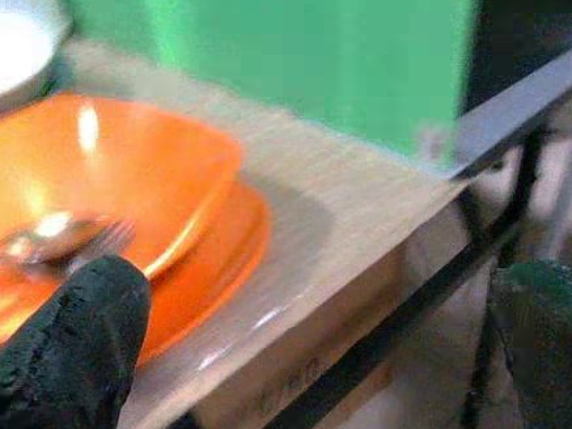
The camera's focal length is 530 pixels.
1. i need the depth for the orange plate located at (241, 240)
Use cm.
28 cm
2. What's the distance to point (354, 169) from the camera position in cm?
35 cm
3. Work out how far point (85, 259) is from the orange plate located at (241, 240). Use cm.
8 cm
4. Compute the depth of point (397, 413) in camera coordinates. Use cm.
89 cm
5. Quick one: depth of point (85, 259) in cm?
26 cm
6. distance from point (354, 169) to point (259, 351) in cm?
15 cm
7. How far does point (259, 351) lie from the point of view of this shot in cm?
24 cm
